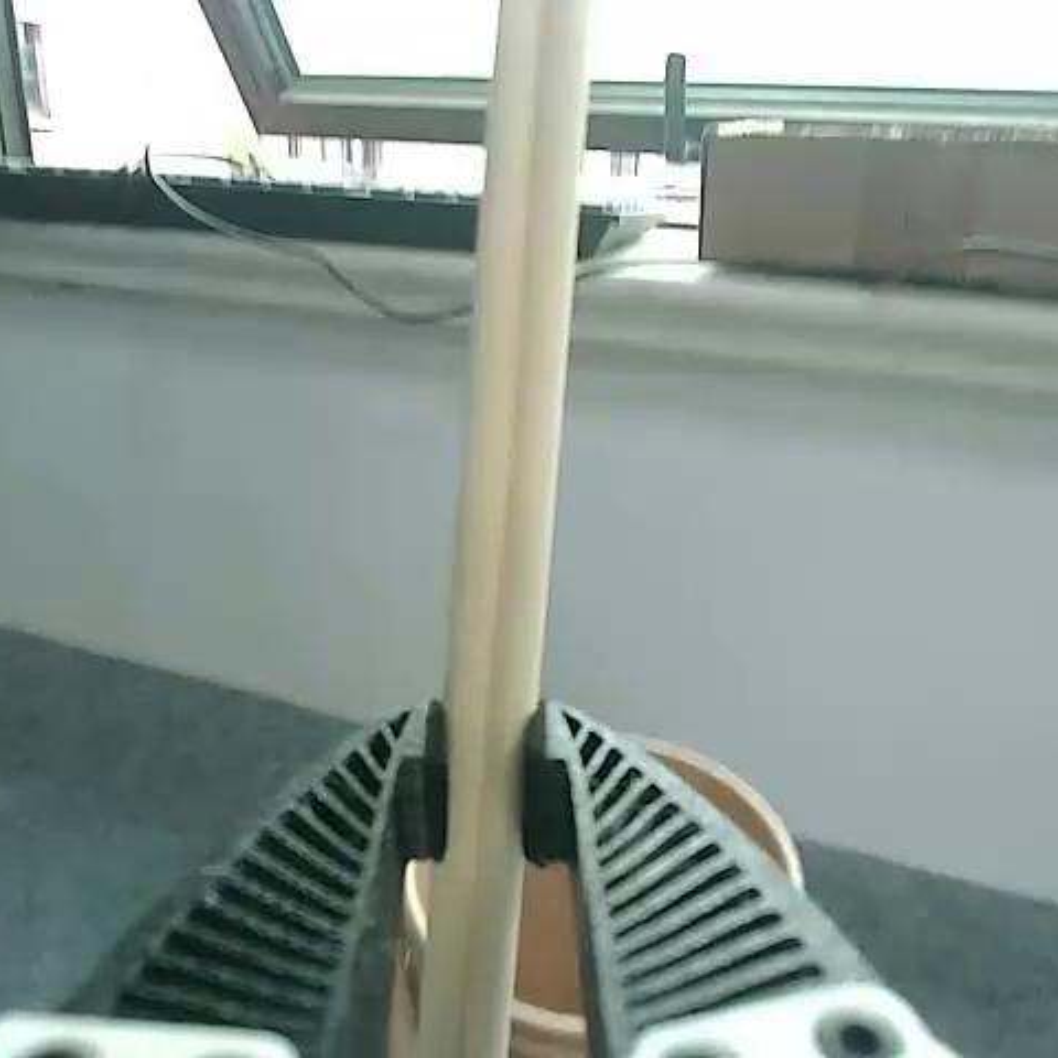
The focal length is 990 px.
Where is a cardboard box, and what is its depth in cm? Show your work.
Location: (944, 203)
Edge pixels: (969, 282), (975, 128)
Size in pixels = √((975 - 969)² + (282 - 128)²) = 154 px
Actual size ≈ 5.1 cm
Depth = focal length · actual size / size in pixels = 990 · 5.1 / 154 = 32.8 cm
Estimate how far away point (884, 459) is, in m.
0.396
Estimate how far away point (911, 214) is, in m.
0.357
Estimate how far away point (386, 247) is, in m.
0.441
